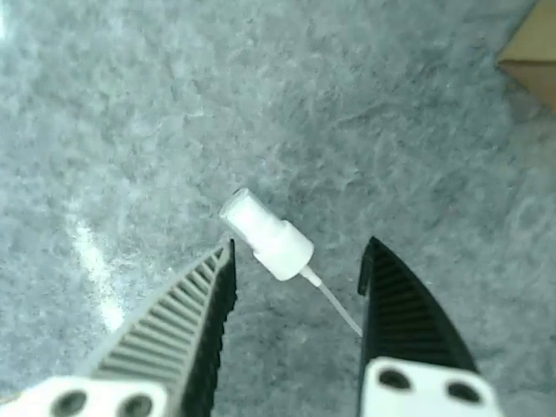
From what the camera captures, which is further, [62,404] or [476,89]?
[476,89]

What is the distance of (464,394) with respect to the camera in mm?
72

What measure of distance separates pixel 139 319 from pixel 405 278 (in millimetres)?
71

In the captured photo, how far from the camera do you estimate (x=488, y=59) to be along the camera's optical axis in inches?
6.92

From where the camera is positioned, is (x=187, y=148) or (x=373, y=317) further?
(x=187, y=148)

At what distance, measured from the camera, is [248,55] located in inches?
6.58

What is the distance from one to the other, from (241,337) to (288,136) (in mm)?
105

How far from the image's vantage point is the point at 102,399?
70 mm

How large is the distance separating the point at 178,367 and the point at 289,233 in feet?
0.275

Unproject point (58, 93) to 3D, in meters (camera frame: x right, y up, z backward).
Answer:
(-0.092, 0.049, -0.166)

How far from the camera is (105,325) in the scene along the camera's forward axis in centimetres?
19.5

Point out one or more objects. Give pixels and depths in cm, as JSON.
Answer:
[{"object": "worktop", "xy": [131, 103], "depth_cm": 16.9}, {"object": "floppy tube", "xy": [334, 303], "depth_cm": 20.1}]

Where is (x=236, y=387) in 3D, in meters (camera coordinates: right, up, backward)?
(-0.022, -0.096, -0.212)

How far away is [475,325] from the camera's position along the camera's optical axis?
0.212 metres

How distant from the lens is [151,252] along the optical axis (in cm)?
18.7

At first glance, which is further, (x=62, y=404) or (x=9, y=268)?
(x=9, y=268)

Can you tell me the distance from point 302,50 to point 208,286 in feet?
0.366

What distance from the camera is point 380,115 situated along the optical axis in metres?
0.178
